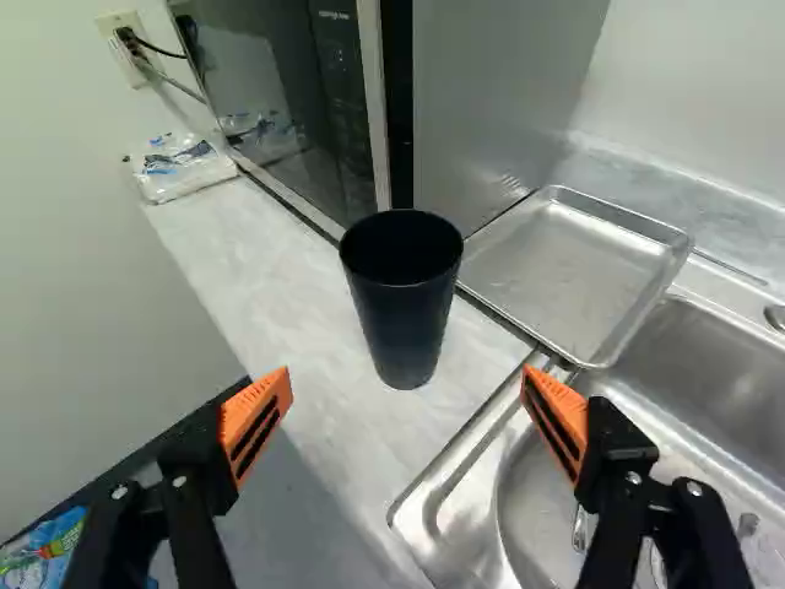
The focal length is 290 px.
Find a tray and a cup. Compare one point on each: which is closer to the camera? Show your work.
Tray: at (570, 269), depth ≈ 43.2 cm
Cup: at (404, 308), depth ≈ 20.2 cm
Comparison: 20.2 < 43.2
Closer to the camera: cup
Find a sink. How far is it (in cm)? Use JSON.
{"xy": [723, 368], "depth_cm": 39.6}
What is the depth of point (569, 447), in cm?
12.9
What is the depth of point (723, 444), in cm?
43.1
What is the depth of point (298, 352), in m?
0.355
